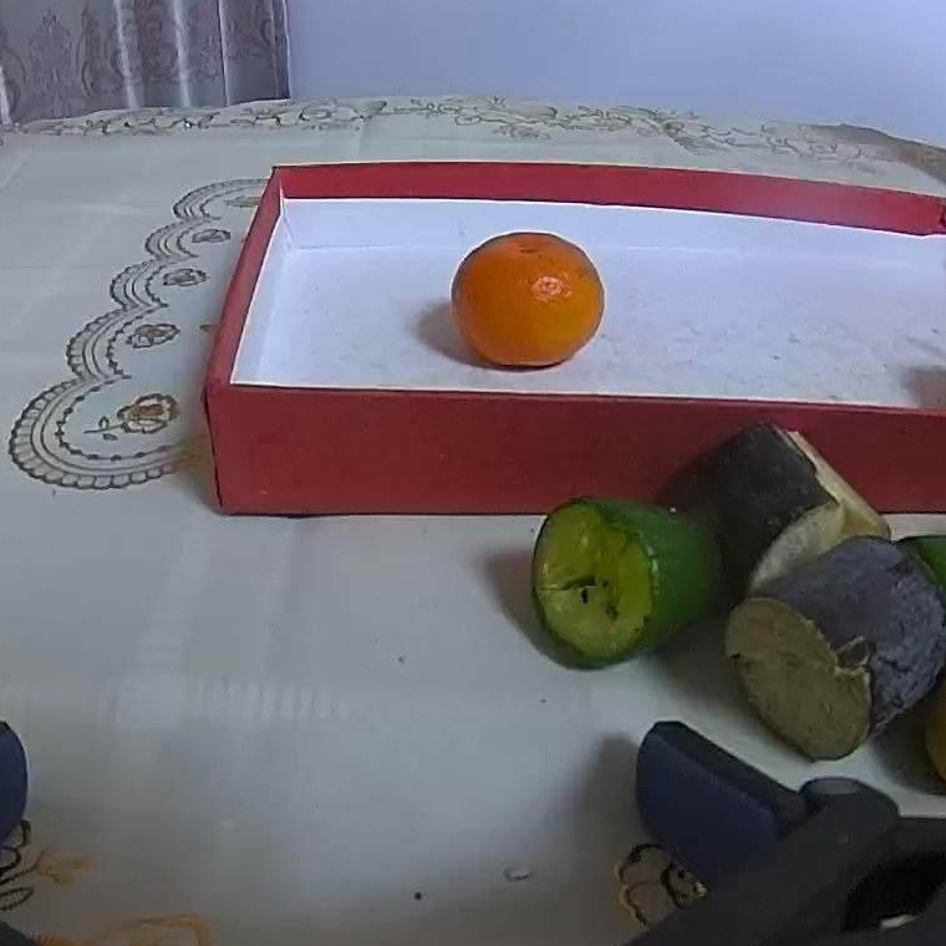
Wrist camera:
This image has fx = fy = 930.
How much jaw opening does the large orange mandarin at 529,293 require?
I'd put it at 4.5cm.

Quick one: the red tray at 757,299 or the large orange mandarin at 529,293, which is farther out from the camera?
The red tray is the farther one.

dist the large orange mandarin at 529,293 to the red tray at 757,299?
Around 12.1cm.

